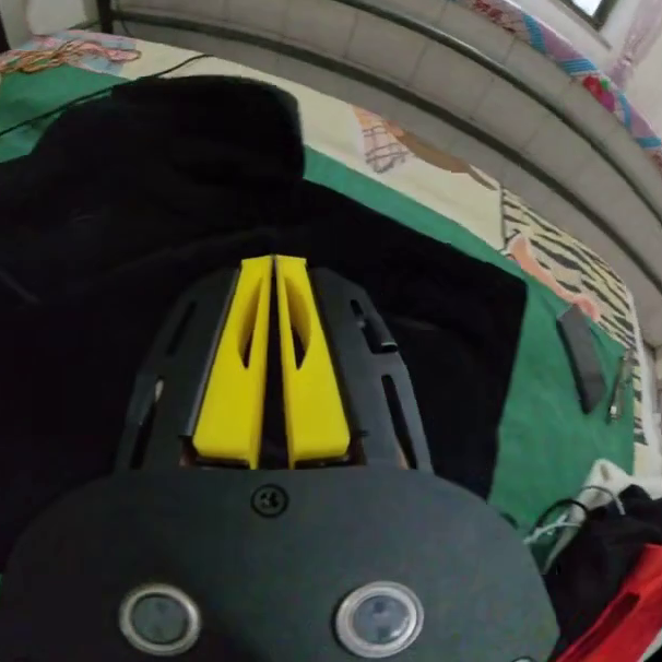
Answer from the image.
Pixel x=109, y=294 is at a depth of 12 inches.
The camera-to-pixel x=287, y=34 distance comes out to 33 inches.
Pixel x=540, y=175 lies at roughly 42 inches from the camera.
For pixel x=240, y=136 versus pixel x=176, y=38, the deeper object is pixel x=176, y=38.
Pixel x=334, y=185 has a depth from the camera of 20 inches.
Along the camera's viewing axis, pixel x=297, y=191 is 16 inches out.
